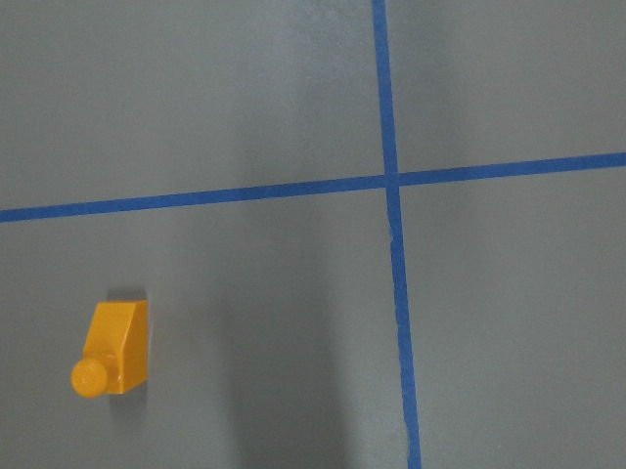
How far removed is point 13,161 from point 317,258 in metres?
0.265

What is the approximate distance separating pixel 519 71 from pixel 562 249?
0.437ft

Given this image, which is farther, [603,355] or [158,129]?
[158,129]

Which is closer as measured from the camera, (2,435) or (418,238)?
(418,238)

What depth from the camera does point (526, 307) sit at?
0.326 metres

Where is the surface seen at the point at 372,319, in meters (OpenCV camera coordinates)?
(0.043, 0.064, 0.338)

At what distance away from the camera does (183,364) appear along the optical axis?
1.158ft

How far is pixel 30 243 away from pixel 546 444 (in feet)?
1.394

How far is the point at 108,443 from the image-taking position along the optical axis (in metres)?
0.358

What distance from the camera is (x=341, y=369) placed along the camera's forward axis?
0.339m

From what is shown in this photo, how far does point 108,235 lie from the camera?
14.26 inches

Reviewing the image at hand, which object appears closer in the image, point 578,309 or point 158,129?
point 578,309

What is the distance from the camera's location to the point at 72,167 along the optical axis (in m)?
0.367

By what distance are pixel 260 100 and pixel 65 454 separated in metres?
0.324

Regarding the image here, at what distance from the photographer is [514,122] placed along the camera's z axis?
330 mm

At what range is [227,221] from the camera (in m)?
0.352

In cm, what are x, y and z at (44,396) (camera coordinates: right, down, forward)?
(-21.8, 13.2, 36.5)

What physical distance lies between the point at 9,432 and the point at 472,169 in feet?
1.389

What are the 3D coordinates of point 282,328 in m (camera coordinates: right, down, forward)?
(-0.024, 0.073, 0.345)

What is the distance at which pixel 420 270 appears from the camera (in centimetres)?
33.5

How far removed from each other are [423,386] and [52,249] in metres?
0.311
